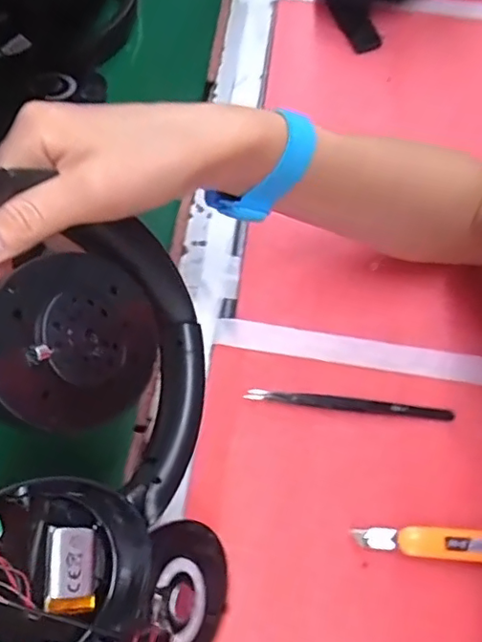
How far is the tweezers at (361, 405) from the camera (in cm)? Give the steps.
Edge pixels: (245, 393), (454, 417)
Physical size parallel to the image plane ≈ 13.6 cm
Size in pixels = √((454 - 245)² + (417 - 393)²) = 210 px
Focal length ≈ 560 px
Depth = focal length × physical size / size in pixels = 560 × 13.6 / 210 = 36.3 cm
